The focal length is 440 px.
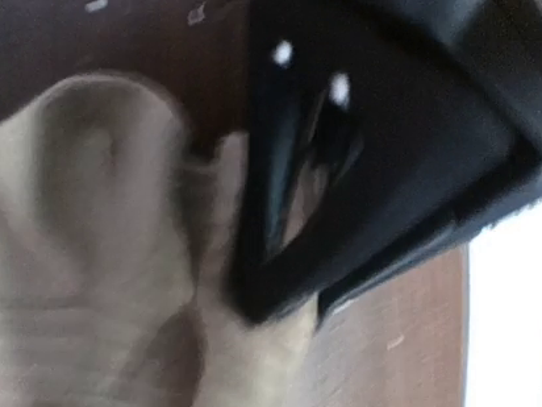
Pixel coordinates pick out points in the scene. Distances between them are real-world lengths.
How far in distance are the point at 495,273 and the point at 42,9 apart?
224mm

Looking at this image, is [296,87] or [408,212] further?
[296,87]

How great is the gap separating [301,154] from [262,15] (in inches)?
1.36

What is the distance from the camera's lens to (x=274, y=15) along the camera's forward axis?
8.3 cm

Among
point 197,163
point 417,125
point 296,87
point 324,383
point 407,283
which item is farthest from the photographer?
point 407,283

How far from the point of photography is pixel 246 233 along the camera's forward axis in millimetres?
106

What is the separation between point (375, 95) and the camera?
0.065m

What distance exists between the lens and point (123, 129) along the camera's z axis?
0.110 meters

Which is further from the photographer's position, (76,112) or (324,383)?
(324,383)

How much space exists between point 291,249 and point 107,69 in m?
0.068

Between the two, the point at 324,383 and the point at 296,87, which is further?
the point at 324,383

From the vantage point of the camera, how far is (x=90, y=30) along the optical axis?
0.348ft

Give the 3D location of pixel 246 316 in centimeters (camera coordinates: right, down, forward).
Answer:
(-0.6, 2.8, 10.8)

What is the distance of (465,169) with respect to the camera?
0.065 m

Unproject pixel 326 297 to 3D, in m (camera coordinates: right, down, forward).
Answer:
(0.014, 0.023, 0.106)

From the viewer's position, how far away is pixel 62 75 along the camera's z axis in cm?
10.2

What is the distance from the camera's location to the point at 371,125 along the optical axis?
6.7 cm

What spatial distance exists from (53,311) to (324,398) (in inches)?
3.69

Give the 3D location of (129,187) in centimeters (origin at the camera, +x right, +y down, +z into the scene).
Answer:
(-3.6, -0.4, 10.9)

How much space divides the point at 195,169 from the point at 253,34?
42 mm

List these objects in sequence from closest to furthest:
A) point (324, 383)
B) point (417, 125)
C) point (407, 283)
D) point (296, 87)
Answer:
point (417, 125) < point (296, 87) < point (324, 383) < point (407, 283)

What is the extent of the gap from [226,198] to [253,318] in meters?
0.034

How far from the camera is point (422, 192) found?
69 millimetres
